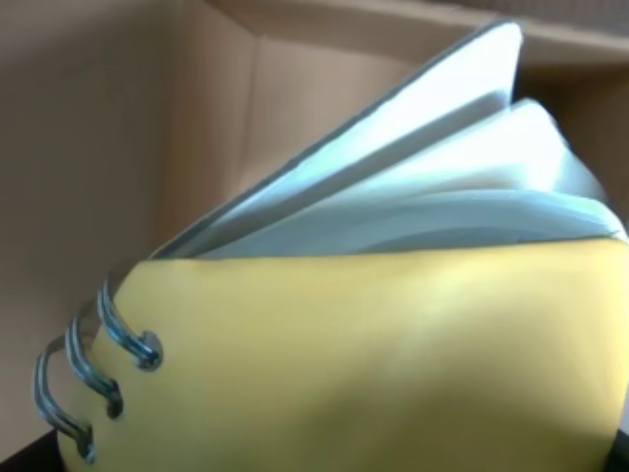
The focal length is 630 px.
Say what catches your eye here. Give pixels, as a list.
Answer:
- wire rings (89,375)
- small ring-bound notepad (367,405)

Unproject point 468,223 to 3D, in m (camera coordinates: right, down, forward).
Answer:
(0.021, -0.002, 0.084)

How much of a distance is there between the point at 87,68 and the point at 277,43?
0.332 ft

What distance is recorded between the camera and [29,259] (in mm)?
198

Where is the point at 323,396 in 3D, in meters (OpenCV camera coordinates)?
(0.001, 0.020, 0.078)

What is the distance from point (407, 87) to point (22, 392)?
17.8 centimetres

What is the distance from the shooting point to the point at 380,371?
3.08 inches

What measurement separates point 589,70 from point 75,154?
0.173 m

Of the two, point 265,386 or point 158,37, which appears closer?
point 265,386

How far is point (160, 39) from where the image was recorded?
6.76 inches

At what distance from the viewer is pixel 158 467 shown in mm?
80

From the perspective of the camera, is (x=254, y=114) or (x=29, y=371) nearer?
(x=29, y=371)

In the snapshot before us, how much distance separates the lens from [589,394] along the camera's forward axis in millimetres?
82

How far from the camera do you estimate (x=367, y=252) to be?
8.3 centimetres

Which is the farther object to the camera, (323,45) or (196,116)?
(323,45)

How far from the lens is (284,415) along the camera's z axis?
79mm

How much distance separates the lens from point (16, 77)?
0.192m

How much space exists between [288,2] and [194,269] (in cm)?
11.9
